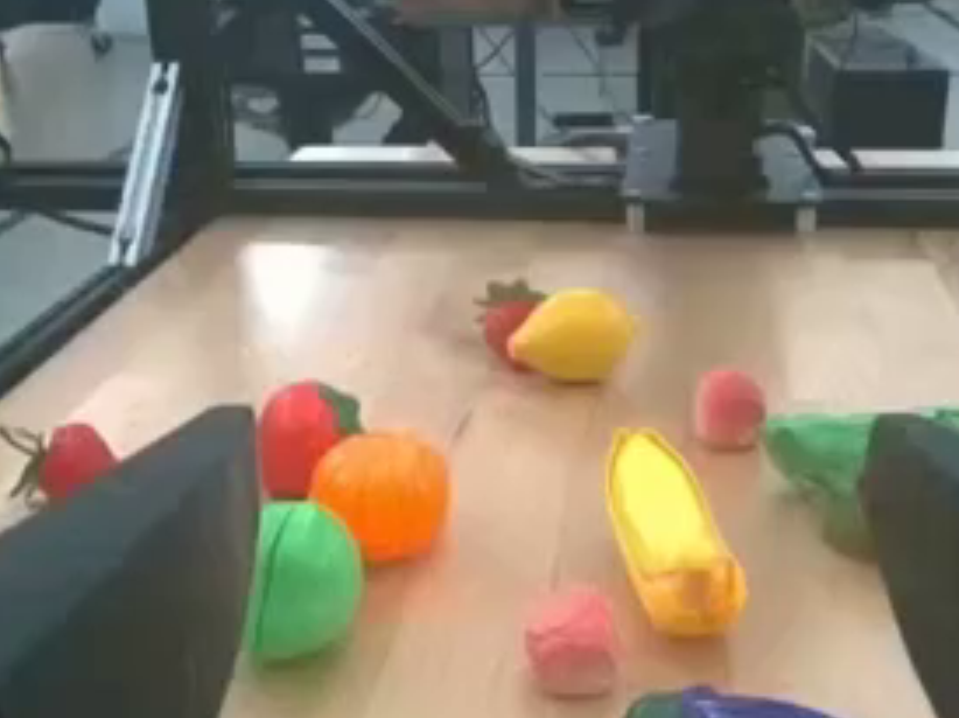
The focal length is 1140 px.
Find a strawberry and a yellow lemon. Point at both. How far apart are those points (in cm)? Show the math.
Strawberry: at (509, 299), depth ≈ 56.7 cm
Yellow lemon: at (572, 341), depth ≈ 52.9 cm
Offset across the image ≈ 3.4 cm
Depth offset = 56.7 - 52.9 = 3.8 cm
Straight-line distance = √(offset across the image² + depth offset²) = √(3.4² + 3.8²) = 5.1 cm
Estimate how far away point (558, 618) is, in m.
0.350
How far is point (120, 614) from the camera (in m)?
0.070
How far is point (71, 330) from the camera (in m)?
0.632
